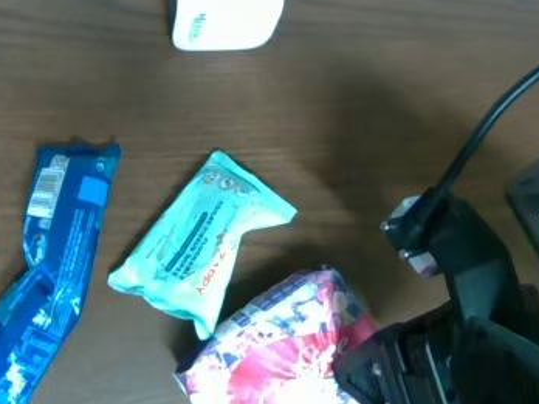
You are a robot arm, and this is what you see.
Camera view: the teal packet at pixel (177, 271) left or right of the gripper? Left.
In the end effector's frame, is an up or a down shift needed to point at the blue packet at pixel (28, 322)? Down.
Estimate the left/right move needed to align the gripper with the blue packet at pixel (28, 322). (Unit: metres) 0.111 metres to the left.
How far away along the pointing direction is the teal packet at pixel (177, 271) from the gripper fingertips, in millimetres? Roughly 208 millimetres.
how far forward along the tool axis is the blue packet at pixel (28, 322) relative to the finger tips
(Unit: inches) Roughly 6.4 inches.
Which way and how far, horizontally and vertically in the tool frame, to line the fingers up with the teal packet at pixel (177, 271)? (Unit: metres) 0.023 metres to the left / 0.145 metres down.
